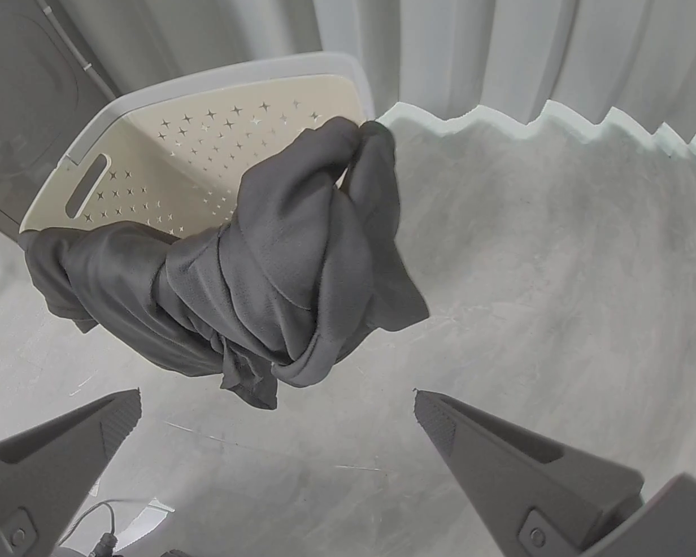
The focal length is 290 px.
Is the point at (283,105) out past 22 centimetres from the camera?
yes
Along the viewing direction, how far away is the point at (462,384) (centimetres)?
Roughly 46.7 centimetres.
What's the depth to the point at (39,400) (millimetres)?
450 millimetres.
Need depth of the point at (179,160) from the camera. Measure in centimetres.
Approximately 41.1 centimetres.
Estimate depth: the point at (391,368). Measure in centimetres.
It's roughly 48.4 centimetres from the lens.
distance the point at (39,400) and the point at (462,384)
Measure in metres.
Straight line: 0.932 metres.
